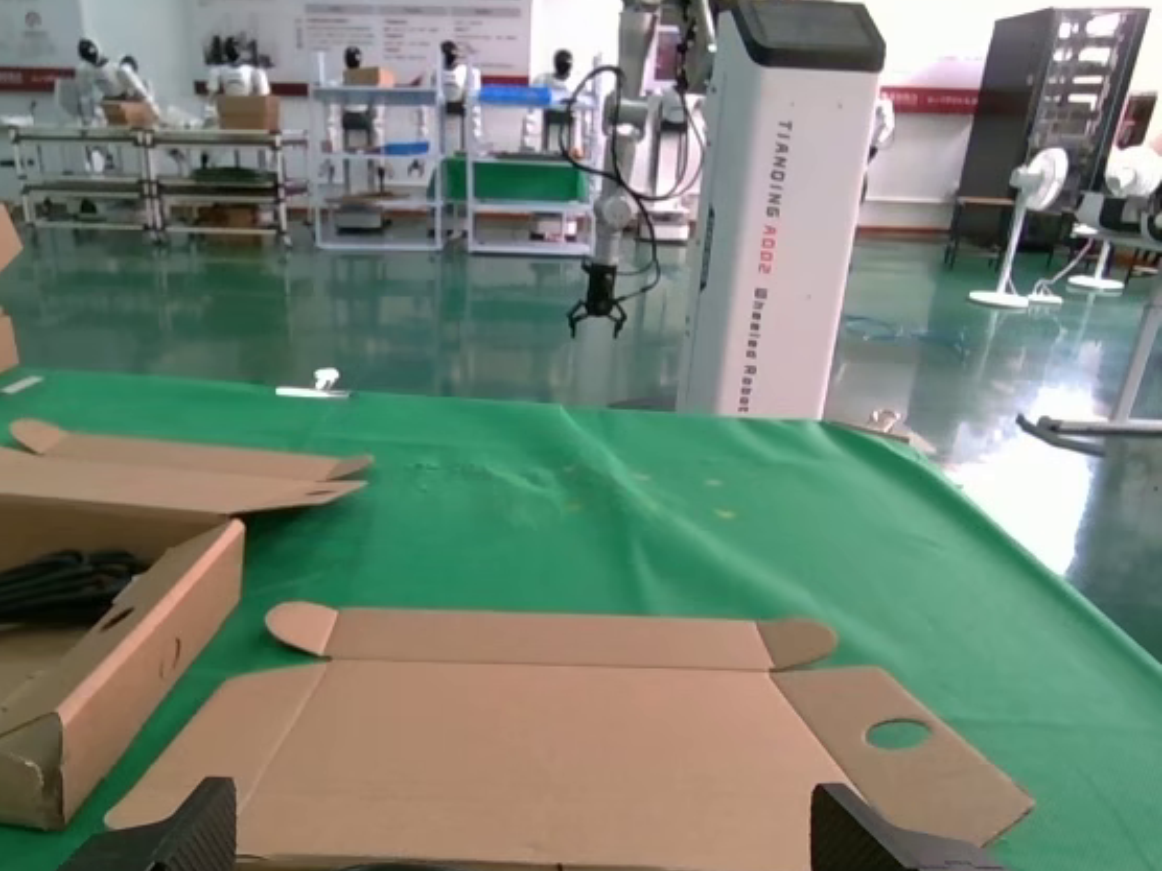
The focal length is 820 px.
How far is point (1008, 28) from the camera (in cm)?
432.9
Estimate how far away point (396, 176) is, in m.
4.602
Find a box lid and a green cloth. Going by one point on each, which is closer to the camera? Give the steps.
Box lid: at (533, 746), depth ≈ 33.0 cm
Green cloth: at (661, 529), depth ≈ 55.3 cm
Comparison: 33.0 < 55.3
Closer: box lid
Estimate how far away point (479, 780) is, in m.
0.305
